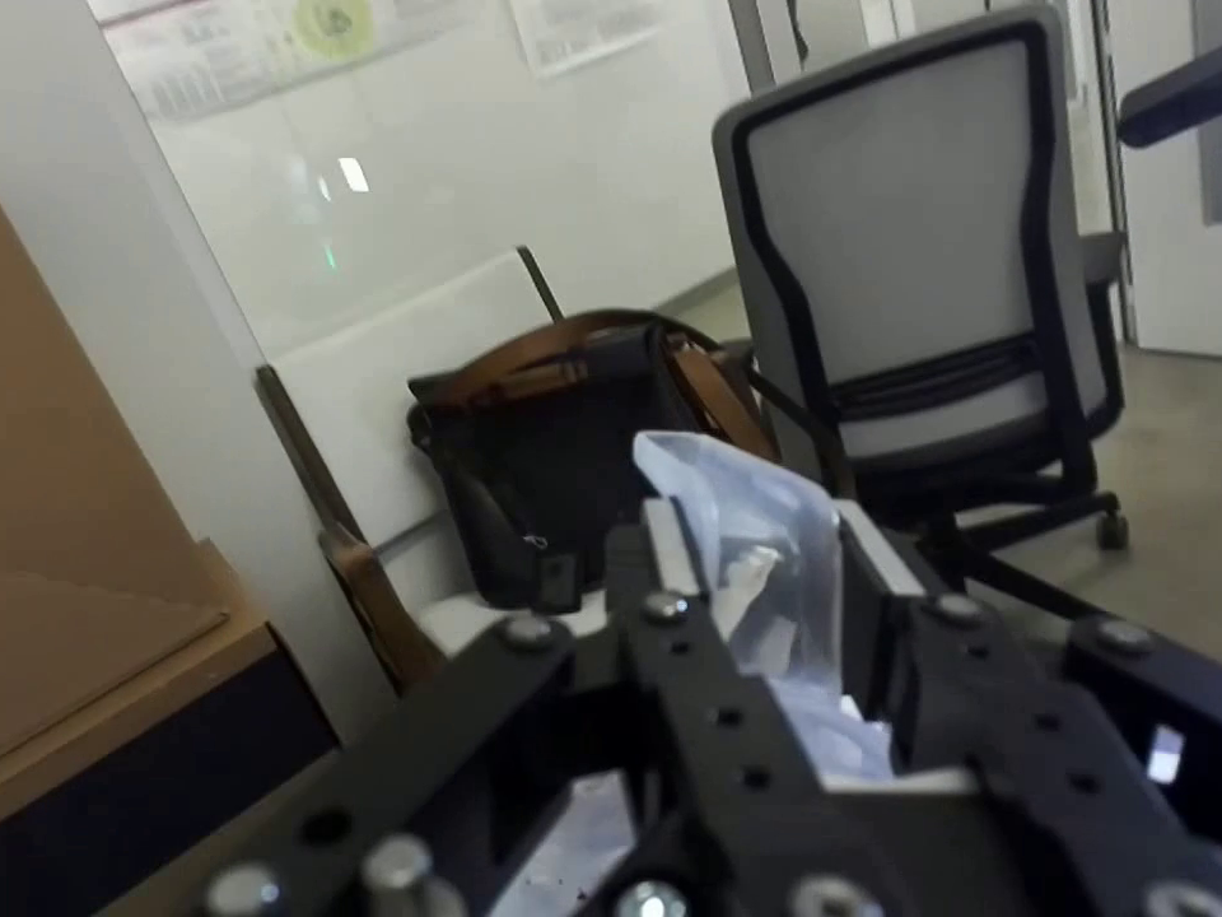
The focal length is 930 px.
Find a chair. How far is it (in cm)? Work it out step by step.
Location: (908, 241)
Edges: (755, 354), (1109, 287)
Span in pixels = √((1109 − 755)² + (354 − 287)²) = 360 px
True span ≈ 48.8 cm
Depth = focal length × true span / span in pixels = 930 × 48.8 / 360 = 126.1 cm
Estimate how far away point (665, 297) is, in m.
2.33
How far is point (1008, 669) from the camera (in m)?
0.11
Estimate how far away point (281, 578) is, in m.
1.38
